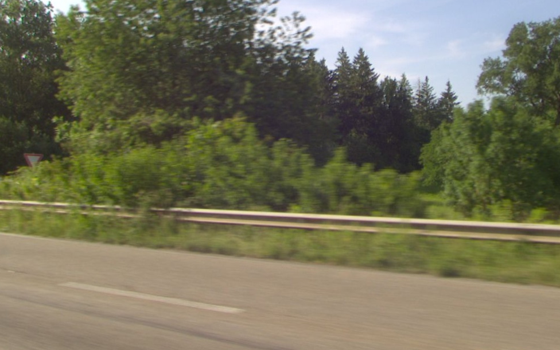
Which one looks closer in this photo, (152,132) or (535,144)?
(152,132)

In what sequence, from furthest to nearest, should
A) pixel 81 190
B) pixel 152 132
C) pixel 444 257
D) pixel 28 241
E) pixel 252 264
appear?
pixel 152 132 > pixel 81 190 > pixel 28 241 > pixel 252 264 > pixel 444 257

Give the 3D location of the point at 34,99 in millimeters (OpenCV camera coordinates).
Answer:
(-32883, -9700, 75378)

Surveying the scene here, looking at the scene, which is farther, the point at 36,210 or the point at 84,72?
the point at 84,72

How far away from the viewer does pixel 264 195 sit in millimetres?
13329

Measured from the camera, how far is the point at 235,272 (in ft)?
29.8

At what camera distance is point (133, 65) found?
77.7 feet

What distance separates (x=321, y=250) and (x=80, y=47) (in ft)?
51.6

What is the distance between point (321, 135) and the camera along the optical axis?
23582mm

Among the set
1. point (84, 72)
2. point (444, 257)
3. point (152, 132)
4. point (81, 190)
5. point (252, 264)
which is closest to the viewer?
point (444, 257)

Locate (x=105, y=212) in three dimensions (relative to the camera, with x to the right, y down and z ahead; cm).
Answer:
(-435, 88, 1403)

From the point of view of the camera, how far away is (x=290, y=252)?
10.5 m

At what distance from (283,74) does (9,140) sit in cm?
4957

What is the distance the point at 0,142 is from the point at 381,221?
61.1m

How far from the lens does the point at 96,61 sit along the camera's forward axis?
1964cm

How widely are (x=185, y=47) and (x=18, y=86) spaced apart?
66.3 metres

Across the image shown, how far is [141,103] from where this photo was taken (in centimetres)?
2171

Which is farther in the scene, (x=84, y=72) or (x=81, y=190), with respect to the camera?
(x=84, y=72)

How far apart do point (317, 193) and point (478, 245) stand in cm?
441

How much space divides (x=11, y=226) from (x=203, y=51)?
334 inches

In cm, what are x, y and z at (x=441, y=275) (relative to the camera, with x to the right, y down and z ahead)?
(251, 150, 876)

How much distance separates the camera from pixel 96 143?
18.9 meters

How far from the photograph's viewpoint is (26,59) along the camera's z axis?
7398 centimetres
